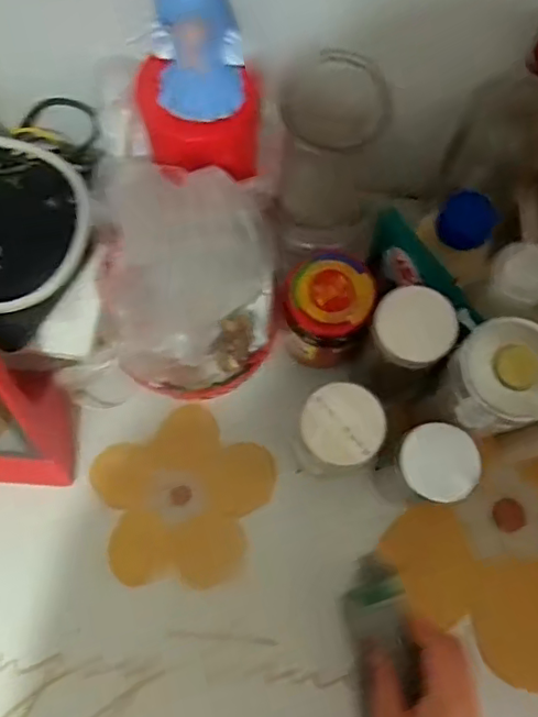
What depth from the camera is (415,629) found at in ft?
1.414

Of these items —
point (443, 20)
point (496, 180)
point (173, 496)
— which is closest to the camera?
point (443, 20)

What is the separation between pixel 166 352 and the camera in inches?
16.38

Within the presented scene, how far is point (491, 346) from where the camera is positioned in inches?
16.02

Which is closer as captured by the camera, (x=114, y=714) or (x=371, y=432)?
(x=371, y=432)

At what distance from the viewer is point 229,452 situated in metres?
0.567

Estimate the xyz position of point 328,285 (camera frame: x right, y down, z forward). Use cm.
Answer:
(4.6, -5.7, 48.8)

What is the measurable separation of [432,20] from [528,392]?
284mm

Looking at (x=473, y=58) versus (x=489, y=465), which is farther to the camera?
(x=489, y=465)

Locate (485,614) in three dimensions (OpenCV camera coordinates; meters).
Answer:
(0.193, 0.228, 0.559)

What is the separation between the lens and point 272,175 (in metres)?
0.459

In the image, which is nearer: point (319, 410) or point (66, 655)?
point (319, 410)

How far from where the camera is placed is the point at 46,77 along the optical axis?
2.128 feet

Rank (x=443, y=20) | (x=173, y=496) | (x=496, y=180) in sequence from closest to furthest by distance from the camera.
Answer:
(x=443, y=20), (x=496, y=180), (x=173, y=496)

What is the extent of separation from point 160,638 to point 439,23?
0.545 m

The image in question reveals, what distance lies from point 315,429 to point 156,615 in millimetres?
233

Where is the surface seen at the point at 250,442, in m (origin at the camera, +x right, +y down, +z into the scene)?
(-0.017, 0.076, 0.565)

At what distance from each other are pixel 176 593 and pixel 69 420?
0.181 metres

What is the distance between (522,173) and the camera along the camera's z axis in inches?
19.39

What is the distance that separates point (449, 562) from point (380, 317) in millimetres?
261

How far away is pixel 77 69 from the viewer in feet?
2.158

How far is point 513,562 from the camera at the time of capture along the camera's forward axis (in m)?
0.554

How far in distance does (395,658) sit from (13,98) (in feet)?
2.048
